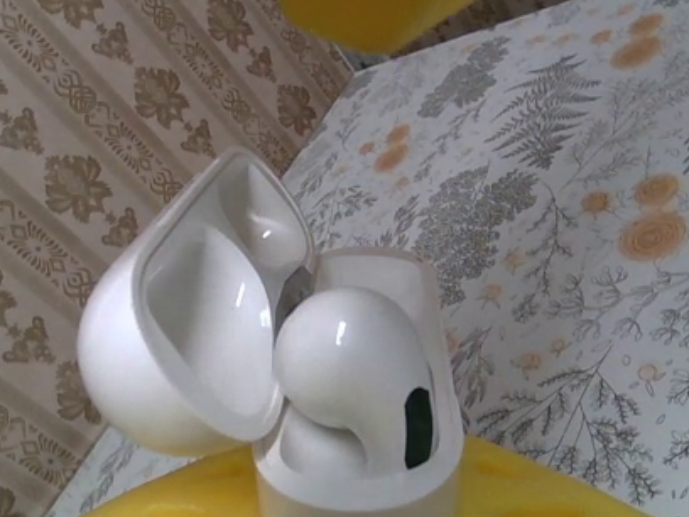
Prompt: Before I pick it up, is the earbud wider than 3 cm? Yes or no?
Response: no

Prompt: Work out how far the earbud is from the camera's viewpoint. Report lengths in centimeters. A rough figure will do. Digits only.
Response: 6

